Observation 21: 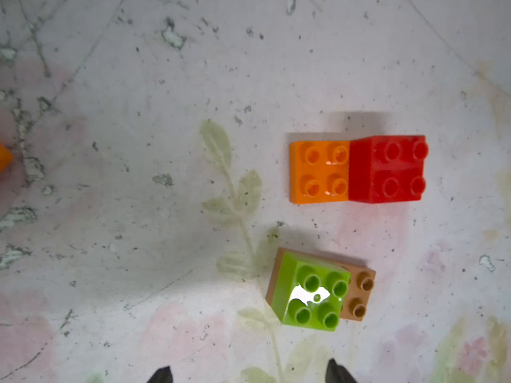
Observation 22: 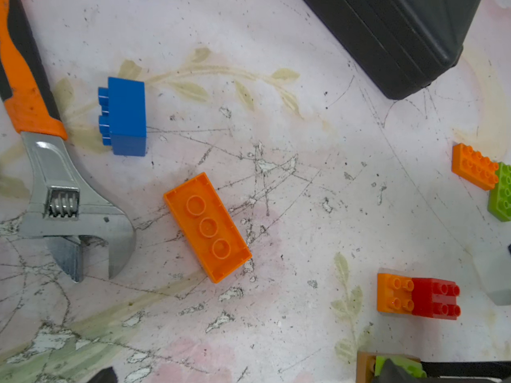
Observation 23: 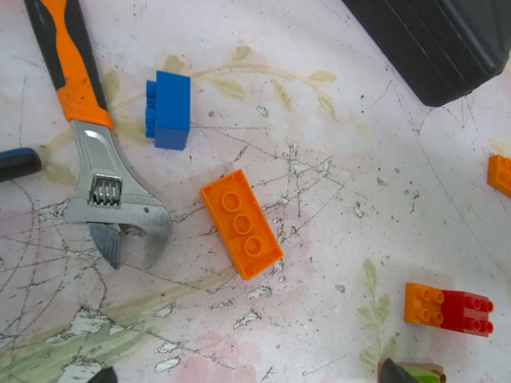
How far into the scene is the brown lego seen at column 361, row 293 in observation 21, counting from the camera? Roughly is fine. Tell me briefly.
17 cm or so.
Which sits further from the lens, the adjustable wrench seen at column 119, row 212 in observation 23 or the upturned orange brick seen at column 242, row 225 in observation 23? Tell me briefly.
I'd go with the upturned orange brick.
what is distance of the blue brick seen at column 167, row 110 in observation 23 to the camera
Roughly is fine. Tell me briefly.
Depth: 15 cm.
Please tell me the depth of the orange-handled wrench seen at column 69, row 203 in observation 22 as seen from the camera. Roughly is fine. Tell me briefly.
Looks like 15 cm.
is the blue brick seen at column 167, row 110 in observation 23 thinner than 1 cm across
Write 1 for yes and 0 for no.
0
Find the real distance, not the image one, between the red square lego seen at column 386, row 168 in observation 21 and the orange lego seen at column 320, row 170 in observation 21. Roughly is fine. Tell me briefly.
My estimate is 3 cm.
